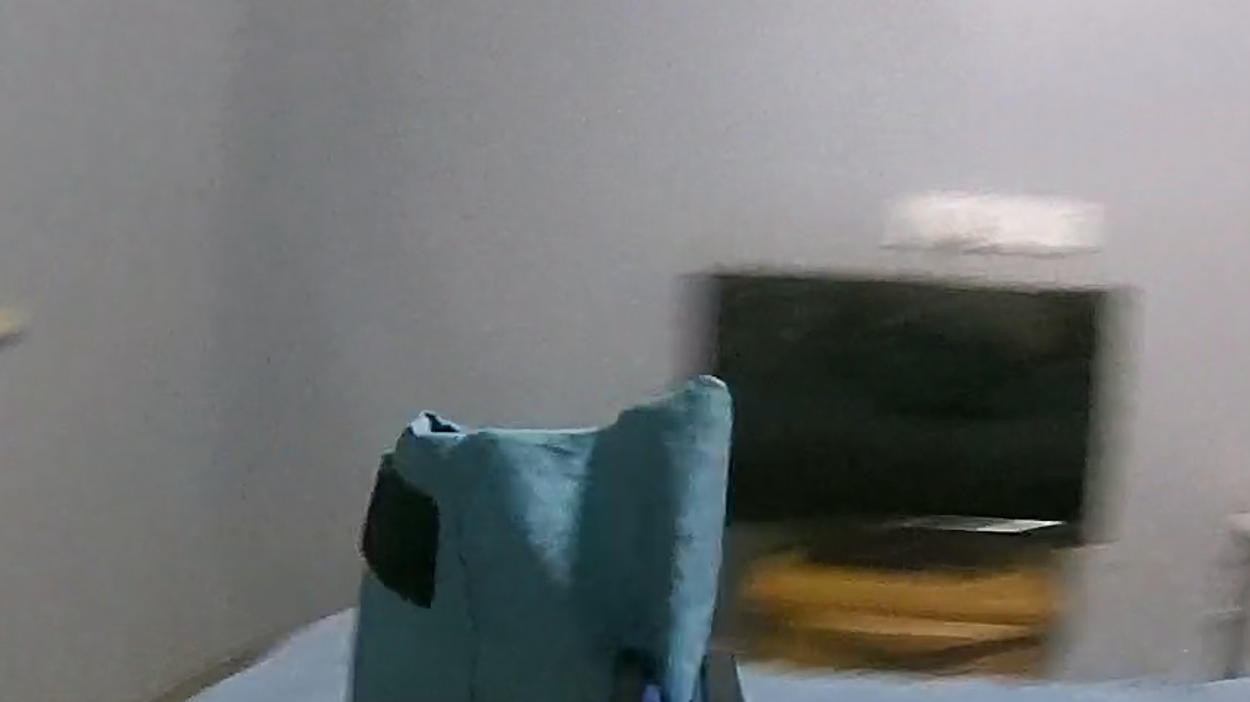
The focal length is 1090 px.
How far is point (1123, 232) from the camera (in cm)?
196.2
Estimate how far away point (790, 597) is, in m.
1.808
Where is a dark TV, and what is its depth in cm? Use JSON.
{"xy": [879, 399], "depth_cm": 194.2}
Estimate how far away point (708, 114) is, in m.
2.122
